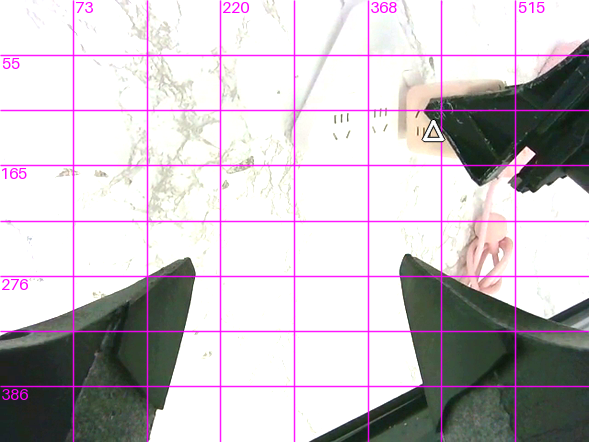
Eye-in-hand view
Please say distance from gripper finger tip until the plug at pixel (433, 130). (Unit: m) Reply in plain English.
The separation between the fingertips and the plug at pixel (433, 130) measures 0.202 m.
